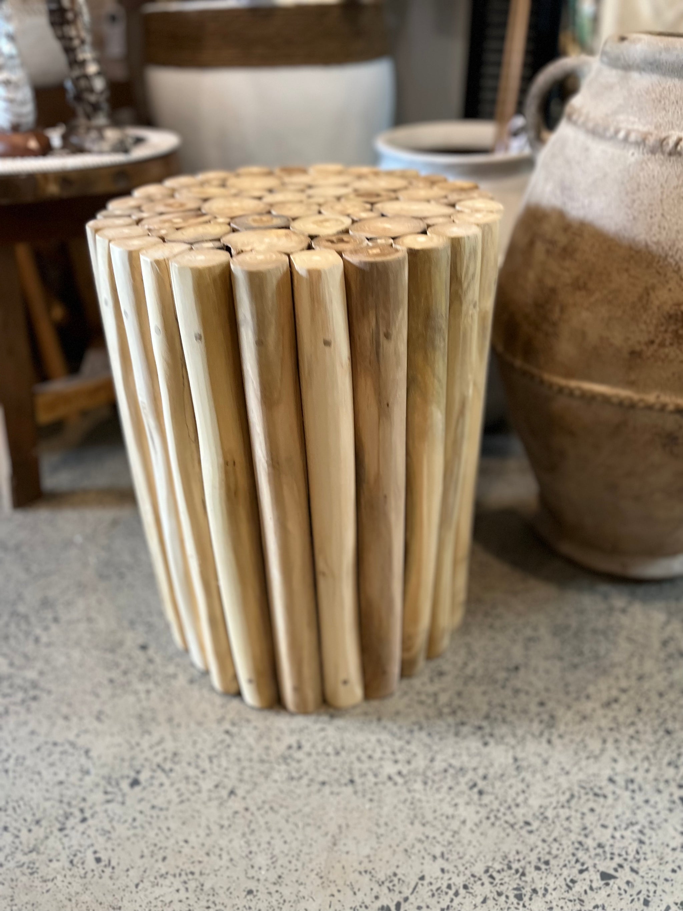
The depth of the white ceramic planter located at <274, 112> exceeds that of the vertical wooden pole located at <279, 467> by 0.65 m.
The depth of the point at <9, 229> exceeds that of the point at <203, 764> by 0.21 m.
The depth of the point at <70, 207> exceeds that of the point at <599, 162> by 0.21 m.
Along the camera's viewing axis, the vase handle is 1.38 m out.
